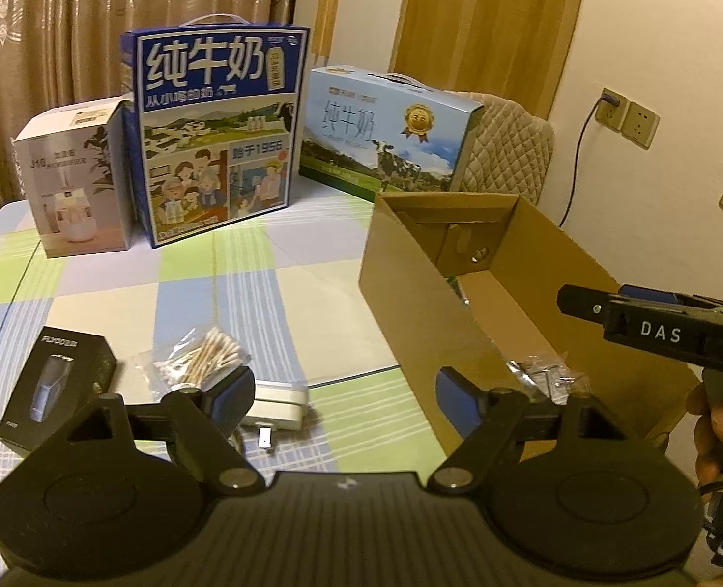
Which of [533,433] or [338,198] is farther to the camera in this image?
[338,198]

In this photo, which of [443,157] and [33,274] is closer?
[33,274]

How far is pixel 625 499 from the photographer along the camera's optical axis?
0.045 metres

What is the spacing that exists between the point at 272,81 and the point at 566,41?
2.596ft

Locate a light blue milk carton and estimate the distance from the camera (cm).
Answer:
(385, 129), 52.6 cm

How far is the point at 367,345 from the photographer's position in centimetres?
38.6

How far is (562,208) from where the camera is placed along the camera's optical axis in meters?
0.861

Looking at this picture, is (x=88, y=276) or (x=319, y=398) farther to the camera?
(x=88, y=276)

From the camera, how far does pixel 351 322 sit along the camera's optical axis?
0.405 metres

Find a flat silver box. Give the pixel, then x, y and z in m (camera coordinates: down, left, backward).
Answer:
(278, 405), at (0.082, 0.060, -0.256)

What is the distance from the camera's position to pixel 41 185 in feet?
0.988

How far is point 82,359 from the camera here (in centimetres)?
24.5

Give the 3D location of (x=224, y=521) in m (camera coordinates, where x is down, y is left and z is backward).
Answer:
(0.037, 0.021, -0.047)

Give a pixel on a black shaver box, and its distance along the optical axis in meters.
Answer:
(57, 390), 0.217 meters

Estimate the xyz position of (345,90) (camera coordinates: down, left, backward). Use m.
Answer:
(-0.320, 0.023, -0.515)

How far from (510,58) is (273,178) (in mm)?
616

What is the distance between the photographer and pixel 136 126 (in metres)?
0.316

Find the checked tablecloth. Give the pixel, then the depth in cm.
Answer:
[125,287], 37.2 cm

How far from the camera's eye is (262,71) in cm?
37.7

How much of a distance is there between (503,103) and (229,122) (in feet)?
2.004

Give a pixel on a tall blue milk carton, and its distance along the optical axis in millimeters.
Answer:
[218,134], 396 millimeters

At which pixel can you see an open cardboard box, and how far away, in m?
(410, 300), 0.326 m

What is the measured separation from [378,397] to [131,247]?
1.219 feet
